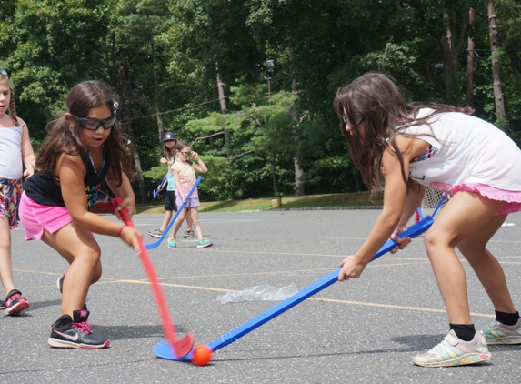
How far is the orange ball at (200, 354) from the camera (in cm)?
361.7
